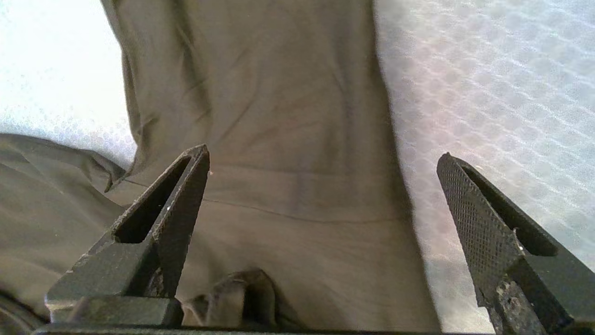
distance camera the spot at x=287, y=51
(Unit: cm) Round it. Format: JSON
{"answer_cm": 15}
How far is the spot at x=294, y=143 from me, looking through this camera (cm)? Round it. Format: JSON
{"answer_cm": 15}
Please identify which of the spot at x=163, y=277 and the spot at x=429, y=159 is nearest the camera. Format: JSON
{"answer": "spot at x=163, y=277"}
How far from the camera would you say the spot at x=40, y=135 is (cm)? Round it. Format: JSON
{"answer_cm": 25}
